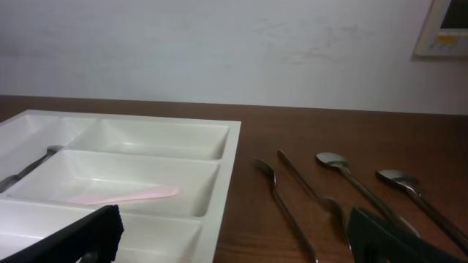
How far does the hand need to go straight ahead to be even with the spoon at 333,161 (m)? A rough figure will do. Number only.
0.27
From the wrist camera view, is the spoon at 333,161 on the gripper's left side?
Nope
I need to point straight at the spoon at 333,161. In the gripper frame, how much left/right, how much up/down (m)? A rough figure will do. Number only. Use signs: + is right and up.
[0.17, -0.14]
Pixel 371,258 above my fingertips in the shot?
Nope
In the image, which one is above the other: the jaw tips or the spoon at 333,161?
The spoon at 333,161
